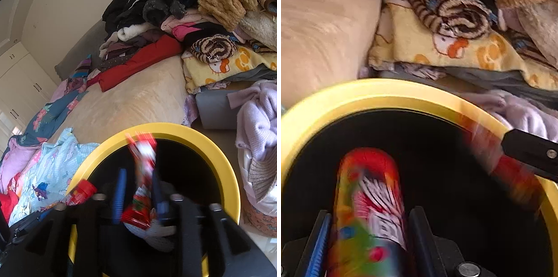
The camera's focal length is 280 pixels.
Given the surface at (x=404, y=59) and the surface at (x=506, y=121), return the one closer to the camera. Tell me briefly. The surface at (x=506, y=121), by the look of it.
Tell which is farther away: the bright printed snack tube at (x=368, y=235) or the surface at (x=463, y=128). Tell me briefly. The farther one is the surface at (x=463, y=128).
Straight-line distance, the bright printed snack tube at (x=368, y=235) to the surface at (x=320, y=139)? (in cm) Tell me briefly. 12.9 centimeters or so.
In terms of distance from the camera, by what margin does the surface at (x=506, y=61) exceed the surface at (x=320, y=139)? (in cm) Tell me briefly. Around 52.7 centimeters deeper.
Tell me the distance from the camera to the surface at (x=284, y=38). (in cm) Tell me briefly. Its depth is about 33.6 centimeters.
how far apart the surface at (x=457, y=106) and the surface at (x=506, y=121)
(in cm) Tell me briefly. That's roughly 27.4 centimeters.
